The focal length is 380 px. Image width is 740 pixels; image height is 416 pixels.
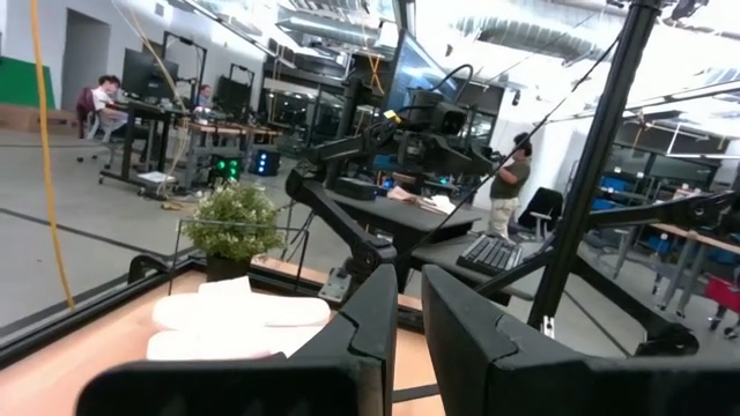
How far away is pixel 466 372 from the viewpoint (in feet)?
0.227

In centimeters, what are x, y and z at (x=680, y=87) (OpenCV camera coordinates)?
(357.4, -144.6, 429.8)

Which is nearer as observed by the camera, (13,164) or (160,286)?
(160,286)

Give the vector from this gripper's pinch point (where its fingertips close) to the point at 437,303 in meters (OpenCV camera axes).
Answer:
(0.004, 0.002, -0.025)

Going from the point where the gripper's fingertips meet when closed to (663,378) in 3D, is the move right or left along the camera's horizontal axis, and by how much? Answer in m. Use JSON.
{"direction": "right", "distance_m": 0.017}

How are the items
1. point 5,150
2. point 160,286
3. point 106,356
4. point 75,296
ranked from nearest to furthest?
point 106,356, point 160,286, point 75,296, point 5,150

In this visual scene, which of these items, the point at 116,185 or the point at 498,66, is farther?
the point at 498,66

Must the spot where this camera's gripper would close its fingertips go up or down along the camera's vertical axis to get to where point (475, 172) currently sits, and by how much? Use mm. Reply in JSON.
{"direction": "up", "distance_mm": 83}

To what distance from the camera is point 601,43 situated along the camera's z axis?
3.972 meters

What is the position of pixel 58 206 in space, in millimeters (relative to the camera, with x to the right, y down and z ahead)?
(-2658, -44, 3123)

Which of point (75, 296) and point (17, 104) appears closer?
point (75, 296)

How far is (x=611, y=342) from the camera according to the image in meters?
3.208

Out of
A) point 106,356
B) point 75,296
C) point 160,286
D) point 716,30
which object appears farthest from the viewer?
point 716,30

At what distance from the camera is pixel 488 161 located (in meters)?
0.639

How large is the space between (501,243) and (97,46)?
646.9cm

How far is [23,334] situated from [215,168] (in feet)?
15.755

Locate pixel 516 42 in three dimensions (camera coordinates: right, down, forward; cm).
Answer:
(162.9, -192.8, 422.5)

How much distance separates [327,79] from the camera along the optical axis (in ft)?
18.329

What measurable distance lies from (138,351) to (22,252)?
2616 millimetres

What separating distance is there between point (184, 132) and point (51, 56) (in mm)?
2788

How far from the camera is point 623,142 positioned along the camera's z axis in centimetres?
500.8

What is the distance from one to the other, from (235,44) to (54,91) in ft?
9.059

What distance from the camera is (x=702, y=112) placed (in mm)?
4661

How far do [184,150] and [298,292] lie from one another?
4.398m

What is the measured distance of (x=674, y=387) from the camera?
3.5cm

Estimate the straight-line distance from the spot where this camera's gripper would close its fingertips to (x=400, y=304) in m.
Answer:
0.754

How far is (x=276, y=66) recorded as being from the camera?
5490 millimetres
